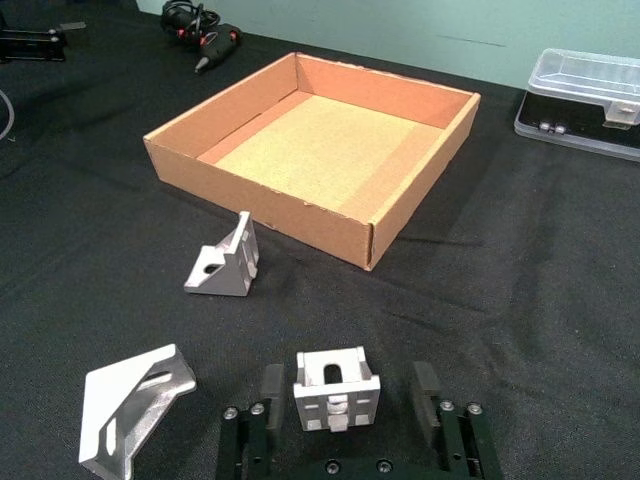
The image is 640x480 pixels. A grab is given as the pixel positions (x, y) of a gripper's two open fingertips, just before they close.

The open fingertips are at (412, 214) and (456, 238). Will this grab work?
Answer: No

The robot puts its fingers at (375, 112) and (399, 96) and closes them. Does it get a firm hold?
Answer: Yes

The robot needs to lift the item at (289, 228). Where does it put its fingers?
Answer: [[411, 165], [460, 178]]

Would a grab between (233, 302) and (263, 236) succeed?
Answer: Yes

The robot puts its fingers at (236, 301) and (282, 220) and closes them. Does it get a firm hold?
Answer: No

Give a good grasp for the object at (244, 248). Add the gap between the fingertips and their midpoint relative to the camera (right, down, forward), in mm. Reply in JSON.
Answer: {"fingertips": [[213, 312], [260, 226]], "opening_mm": 72, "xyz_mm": [-50, 15, 244]}

